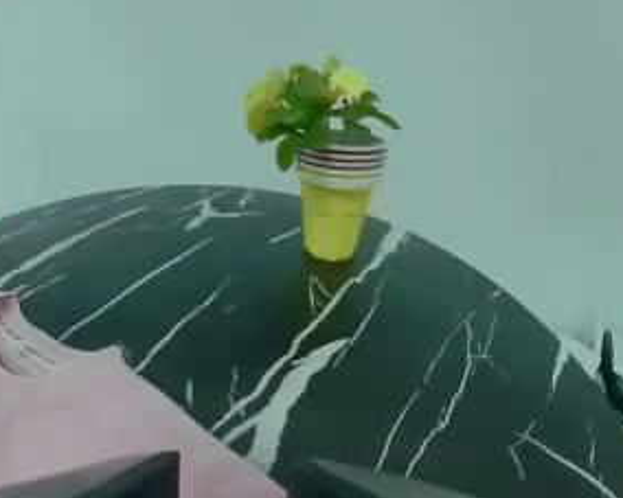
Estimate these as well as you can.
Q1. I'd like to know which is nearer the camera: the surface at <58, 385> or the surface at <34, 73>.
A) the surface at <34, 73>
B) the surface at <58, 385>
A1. B

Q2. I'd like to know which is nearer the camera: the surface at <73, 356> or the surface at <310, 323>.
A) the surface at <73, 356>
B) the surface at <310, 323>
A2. A

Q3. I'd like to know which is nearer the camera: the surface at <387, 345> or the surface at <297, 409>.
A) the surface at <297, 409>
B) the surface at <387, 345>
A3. A

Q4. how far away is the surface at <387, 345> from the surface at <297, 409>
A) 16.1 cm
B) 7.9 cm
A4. B

